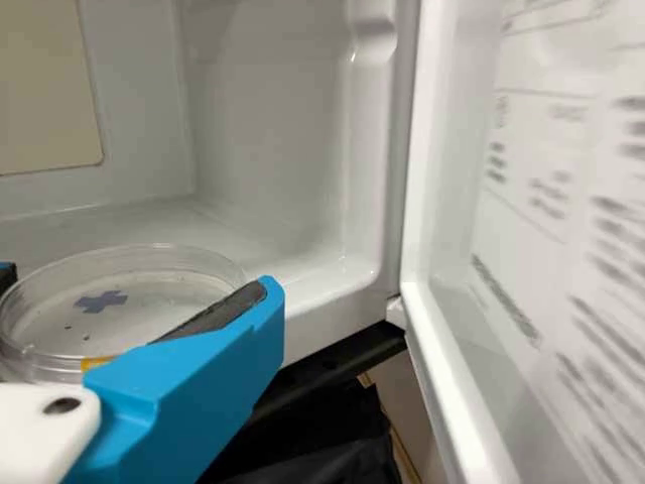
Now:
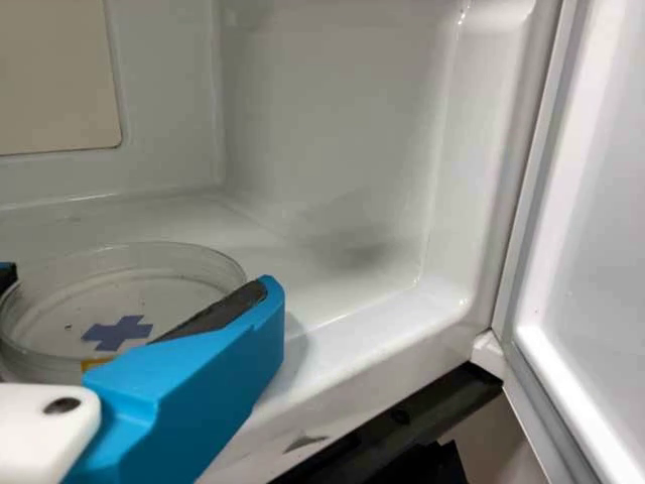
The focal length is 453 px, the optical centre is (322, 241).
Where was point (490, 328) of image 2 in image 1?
[397, 293]
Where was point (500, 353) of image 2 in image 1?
[402, 310]
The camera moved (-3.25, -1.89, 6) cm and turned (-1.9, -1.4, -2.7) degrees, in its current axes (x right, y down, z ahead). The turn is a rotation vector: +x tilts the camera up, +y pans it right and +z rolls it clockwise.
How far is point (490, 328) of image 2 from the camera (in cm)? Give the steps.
In image 1: (397, 293)
Lens distortion: small
Without the rotation = (397, 293) rotated by (1.9, 1.4, 2.7) degrees = (406, 282)
Parallax in x = 406 - 490 = -84 px
Pixels from centre = 406 - 322 = 84 px
Depth = (focal length × move right - pixels from centre × move ahead) / parallax = (453 × (-3.25) - 84 × 6) / (-84) = (-1472.25 - 504) / (-84) = -1976.25 / (-84) = 23.5 cm
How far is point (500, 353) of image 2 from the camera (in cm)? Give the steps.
In image 1: (402, 310)
Lens distortion: small
Without the rotation = (402, 310) rotated by (1.9, 1.4, 2.7) degrees = (410, 299)
Parallax in x = 410 - 500 = -90 px
Pixels from centre = 410 - 322 = 88 px
Depth = (focal length × move right - pixels from centre × move ahead) / parallax = (453 × (-3.25) - 88 × 6) / (-90) = (-1472.25 - 528) / (-90) = -2000.25 / (-90) = 22.2 cm
